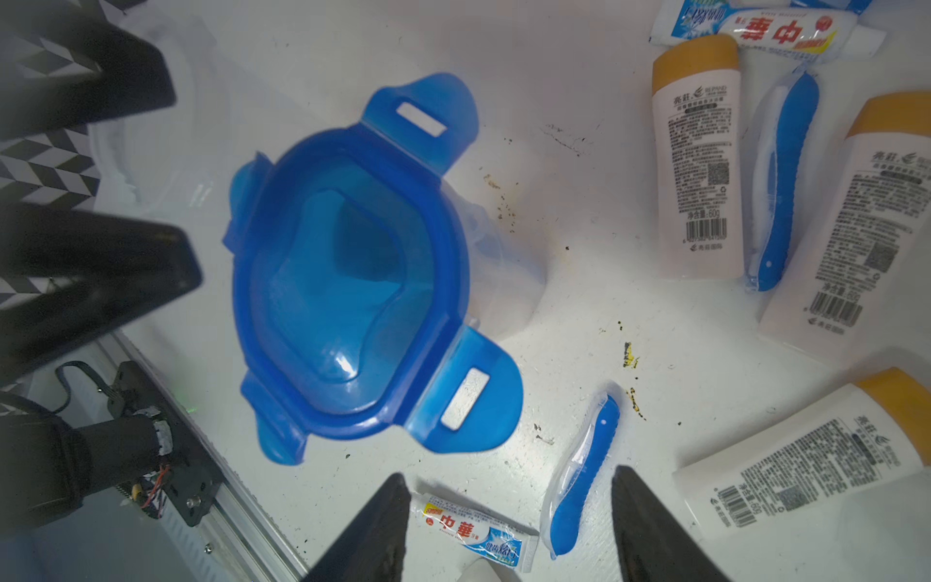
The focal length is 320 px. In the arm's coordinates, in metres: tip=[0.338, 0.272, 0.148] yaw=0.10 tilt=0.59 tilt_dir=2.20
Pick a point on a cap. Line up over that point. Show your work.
Cap: pixel (864, 41)
Spot straight below the gripper: (555, 393)
Offset right in the image ≈ 0.155 m
Offset up in the image ≈ 0.180 m
Image right, in the arm's axes = (cos(yaw), sin(yaw)) = (cos(0.10), sin(0.10)) = (0.995, 0.100)
Image up, in the arm's axes = (-sin(yaw), cos(yaw)) = (-0.100, 0.995)
Move = offset right × image right + offset up × image up = 0.155 × (0.995, 0.100) + 0.180 × (-0.100, 0.995) = (0.136, 0.195) m
New position = tip + move = (0.338, 0.272) + (0.136, 0.195) = (0.474, 0.467) m
Length of the move = √(0.136² + 0.195²) = 0.238 m
Lined up to begin with (within 0.02 m)? 0.238 ≥ 0.02, so no
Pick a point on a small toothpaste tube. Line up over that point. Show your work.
Small toothpaste tube: pixel (492, 538)
Spot straight below the gripper: (555, 393)
Offset right in the image ≈ -0.045 m
Offset up in the image ≈ -0.101 m
Image right, in the arm's axes = (cos(yaw), sin(yaw)) = (cos(0.10), sin(0.10)) = (0.995, 0.100)
Image up, in the arm's axes = (-sin(yaw), cos(yaw)) = (-0.100, 0.995)
Move = offset right × image right + offset up × image up = -0.045 × (0.995, 0.100) + (-0.101) × (-0.100, 0.995) = (-0.035, -0.105) m
New position = tip + move = (0.338, 0.272) + (-0.035, -0.105) = (0.303, 0.167) m
Length of the move = √((-0.035)² + (-0.105)²) = 0.111 m
Lined up to begin with (within 0.02 m)? 0.111 ≥ 0.02, so no
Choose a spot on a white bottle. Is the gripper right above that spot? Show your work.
White bottle: pixel (696, 73)
Spot straight below the gripper: (555, 393)
Offset right in the image ≈ 0.076 m
Offset up in the image ≈ 0.169 m
Image right, in the arm's axes = (cos(yaw), sin(yaw)) = (cos(0.10), sin(0.10)) = (0.995, 0.100)
Image up, in the arm's axes = (-sin(yaw), cos(yaw)) = (-0.100, 0.995)
Move = offset right × image right + offset up × image up = 0.076 × (0.995, 0.100) + 0.169 × (-0.100, 0.995) = (0.059, 0.176) m
New position = tip + move = (0.338, 0.272) + (0.059, 0.176) = (0.397, 0.448) m
Length of the move = √(0.059² + 0.176²) = 0.186 m
Lined up (within 0.02 m)? 0.186 ≥ 0.02, so no
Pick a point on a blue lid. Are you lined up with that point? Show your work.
Blue lid: pixel (344, 239)
Spot straight below the gripper: (555, 393)
Offset right in the image ≈ -0.047 m
Offset up in the image ≈ 0.070 m
Image right, in the arm's axes = (cos(yaw), sin(yaw)) = (cos(0.10), sin(0.10)) = (0.995, 0.100)
Image up, in the arm's axes = (-sin(yaw), cos(yaw)) = (-0.100, 0.995)
Move = offset right × image right + offset up × image up = -0.047 × (0.995, 0.100) + 0.070 × (-0.100, 0.995) = (-0.054, 0.065) m
New position = tip + move = (0.338, 0.272) + (-0.054, 0.065) = (0.284, 0.337) m
Length of the move = √((-0.054)² + 0.065²) = 0.085 m
Lined up (within 0.02 m)? 0.085 ≥ 0.02, so no
